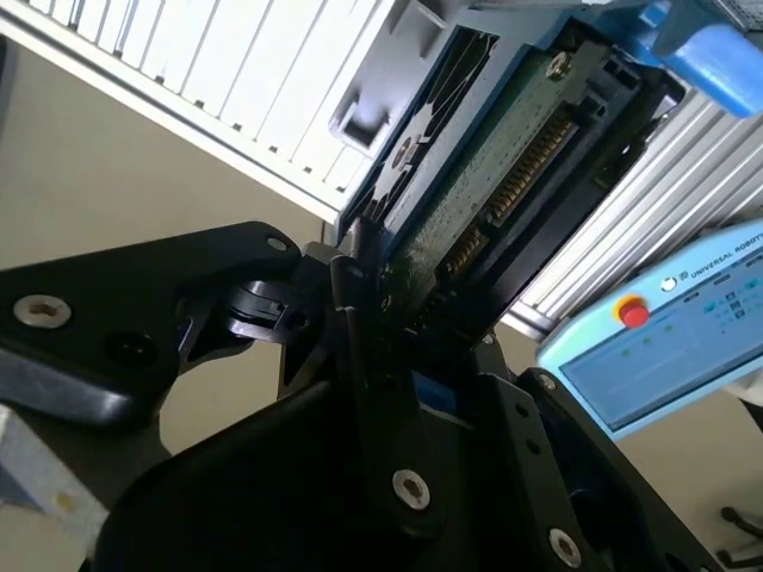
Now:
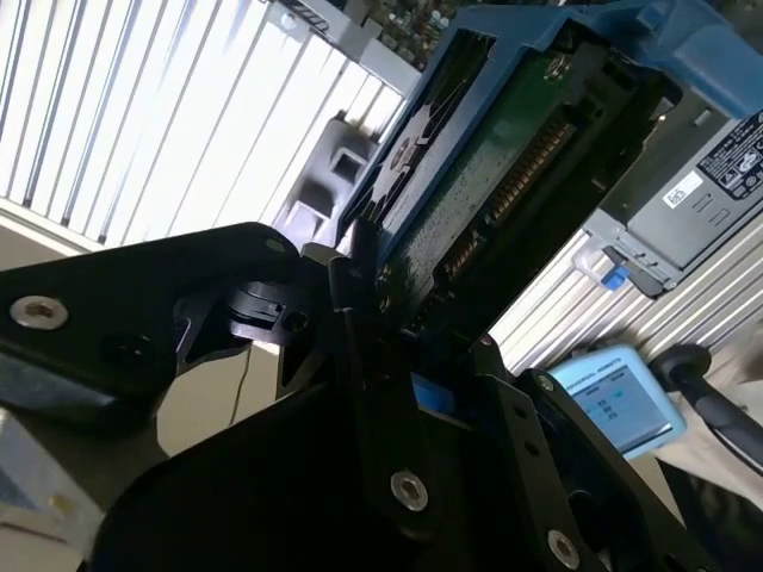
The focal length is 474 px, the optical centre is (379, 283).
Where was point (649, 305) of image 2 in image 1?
out of view
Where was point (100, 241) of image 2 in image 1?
[153, 83]
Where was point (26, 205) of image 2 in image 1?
[66, 32]
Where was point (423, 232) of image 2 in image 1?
moved
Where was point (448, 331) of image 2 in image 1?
moved
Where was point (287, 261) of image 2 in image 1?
on the gripper
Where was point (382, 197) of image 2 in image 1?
moved
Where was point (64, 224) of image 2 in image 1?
[112, 60]
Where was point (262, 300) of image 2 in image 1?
moved
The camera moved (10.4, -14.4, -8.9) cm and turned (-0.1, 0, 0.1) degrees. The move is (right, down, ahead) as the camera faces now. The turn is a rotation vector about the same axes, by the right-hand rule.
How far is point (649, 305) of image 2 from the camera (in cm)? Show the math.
In image 1: out of view, so can't triangulate
Depth ≈ 57.5 cm
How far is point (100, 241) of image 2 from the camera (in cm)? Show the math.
In image 1: (153, 83)
Lens distortion: small
With the camera's turn undone = (153, 83) rotated by (0.1, 0, -0.1) degrees = (152, 82)
Disparity in y = 82 - 241 = -159 px
Pixels from centre = 82 - 283 = -201 px
Depth = (focal length * move down - pixels from centre * move ahead) / disparity = (474 * (-14.4) - (-201) * (-8.9)) / (-159) = (-6825.6 - 1788.9) / (-159) = -8614.5 / (-159) = 54.2 cm
